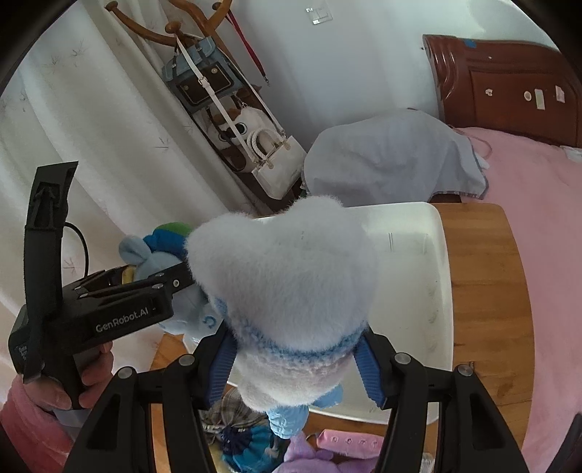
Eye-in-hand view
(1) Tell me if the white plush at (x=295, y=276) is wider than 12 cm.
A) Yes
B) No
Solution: B)
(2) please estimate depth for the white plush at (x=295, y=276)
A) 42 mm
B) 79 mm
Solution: B)
